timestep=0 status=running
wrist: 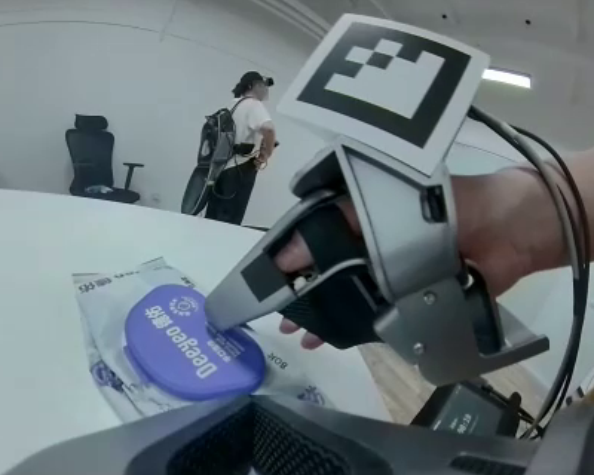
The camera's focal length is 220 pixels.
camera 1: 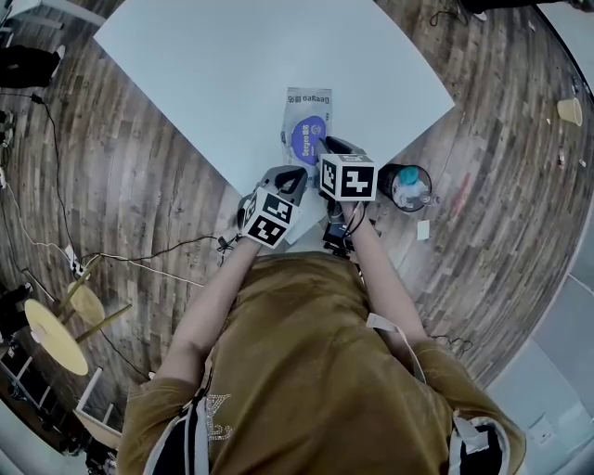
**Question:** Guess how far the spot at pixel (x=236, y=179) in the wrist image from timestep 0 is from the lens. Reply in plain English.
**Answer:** It's 168.2 cm away.

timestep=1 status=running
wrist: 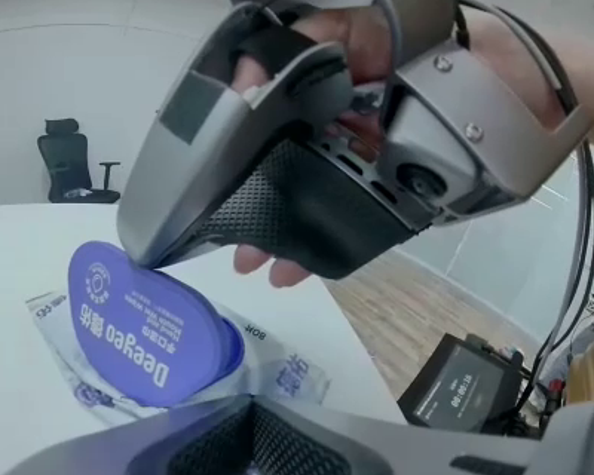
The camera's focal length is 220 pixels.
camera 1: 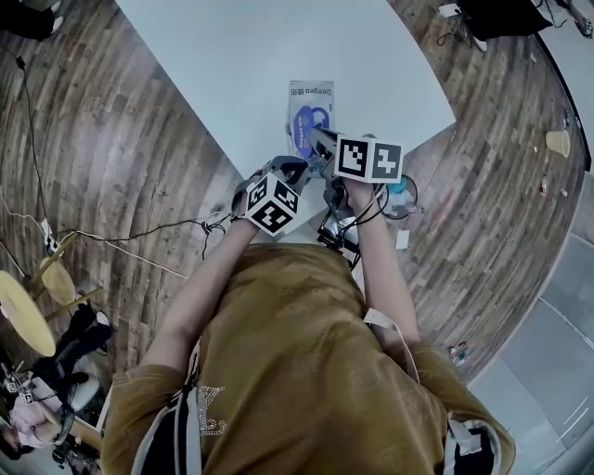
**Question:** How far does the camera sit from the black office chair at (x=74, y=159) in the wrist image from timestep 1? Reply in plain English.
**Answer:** The black office chair at (x=74, y=159) in the wrist image from timestep 1 sits about 148.9 cm away.

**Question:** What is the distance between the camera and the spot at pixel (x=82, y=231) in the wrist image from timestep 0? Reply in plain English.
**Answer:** The camera is 26.8 cm from the spot at pixel (x=82, y=231) in the wrist image from timestep 0.

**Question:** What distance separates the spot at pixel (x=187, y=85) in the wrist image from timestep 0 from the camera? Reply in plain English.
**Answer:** Around 213.5 cm.

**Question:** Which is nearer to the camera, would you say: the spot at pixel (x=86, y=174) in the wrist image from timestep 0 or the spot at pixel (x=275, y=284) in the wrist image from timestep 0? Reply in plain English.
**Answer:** That would be the spot at pixel (x=275, y=284) in the wrist image from timestep 0.

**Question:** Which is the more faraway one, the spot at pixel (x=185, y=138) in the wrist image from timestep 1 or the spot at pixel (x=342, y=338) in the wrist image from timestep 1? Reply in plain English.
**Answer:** The spot at pixel (x=342, y=338) in the wrist image from timestep 1 is the more distant one.

